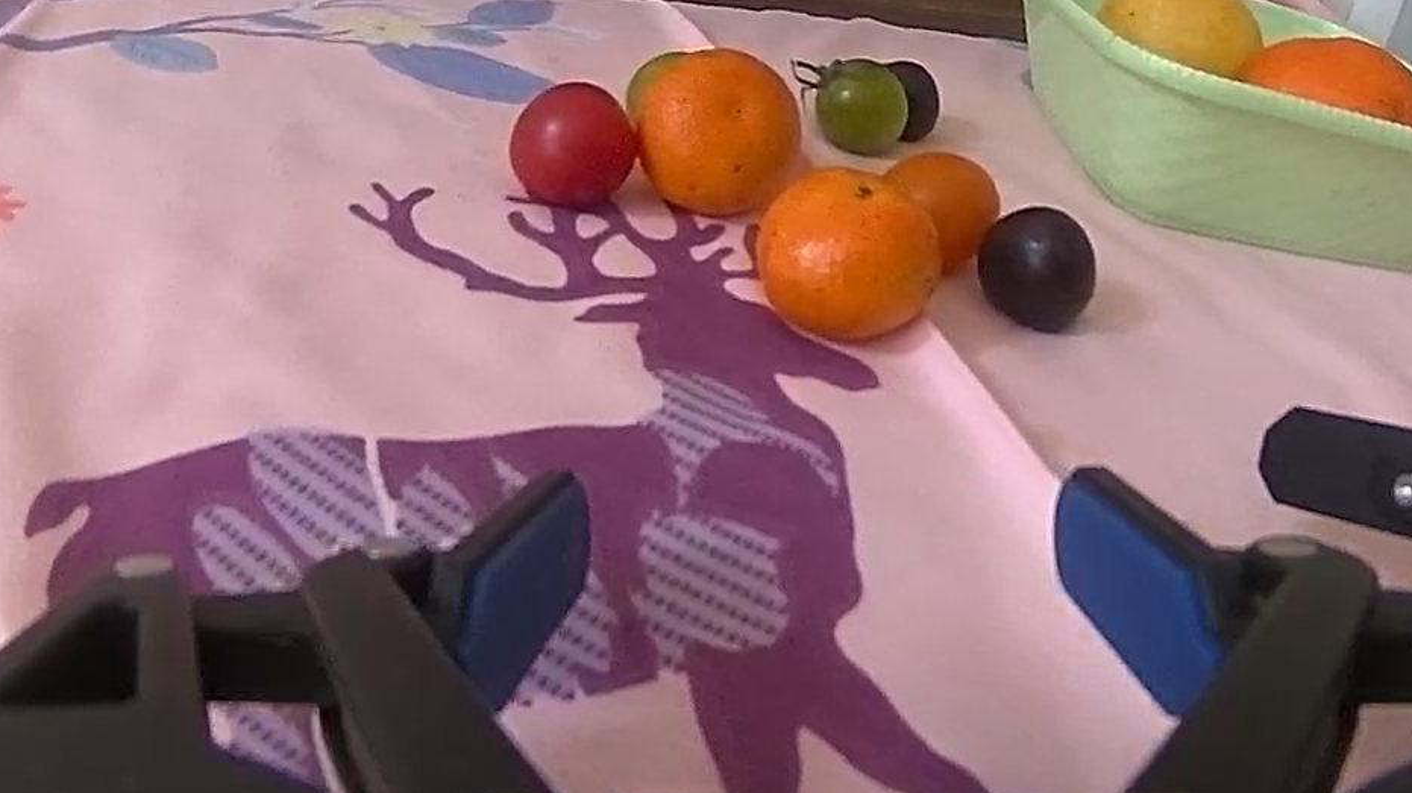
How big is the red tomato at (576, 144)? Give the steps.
Actual size ≈ 3.1 cm
Opposite edges: (510, 144), (636, 144)
Size in pixels = 636 - 510 = 126 px
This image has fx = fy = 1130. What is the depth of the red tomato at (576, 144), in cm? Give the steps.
Distance = focal length * actual size / size in pixels = 1130 * 3.1 / 126 = 27.8 cm
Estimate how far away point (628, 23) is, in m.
0.420
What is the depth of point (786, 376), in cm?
23.0
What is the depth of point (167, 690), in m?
0.068
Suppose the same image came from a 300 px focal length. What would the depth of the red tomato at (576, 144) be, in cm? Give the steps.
Distance = focal length * actual size / size in pixels = 300 * 3.1 / 126 = 7.4 cm
